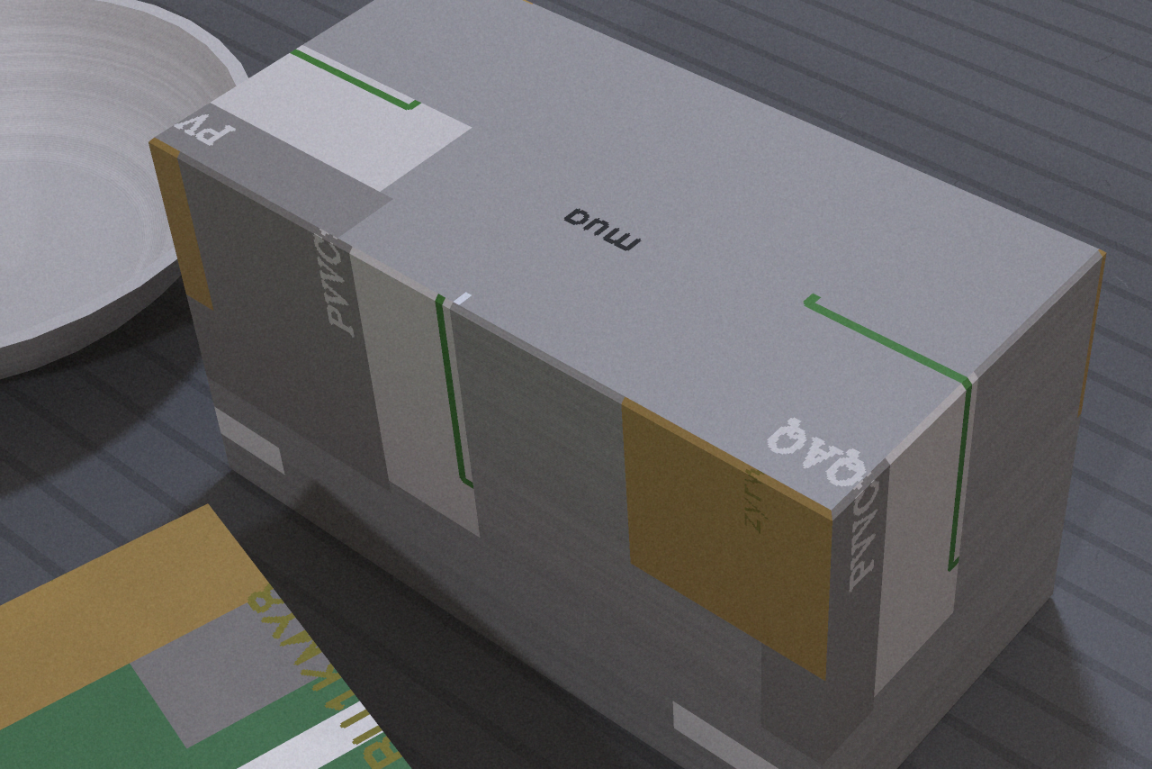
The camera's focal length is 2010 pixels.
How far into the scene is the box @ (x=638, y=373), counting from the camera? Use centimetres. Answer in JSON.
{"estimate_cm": 26.9}

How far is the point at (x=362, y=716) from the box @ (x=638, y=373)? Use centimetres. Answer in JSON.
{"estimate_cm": 6.2}

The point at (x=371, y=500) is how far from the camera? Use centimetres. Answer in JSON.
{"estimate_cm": 33.3}

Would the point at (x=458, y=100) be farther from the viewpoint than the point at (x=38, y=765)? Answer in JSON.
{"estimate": true}

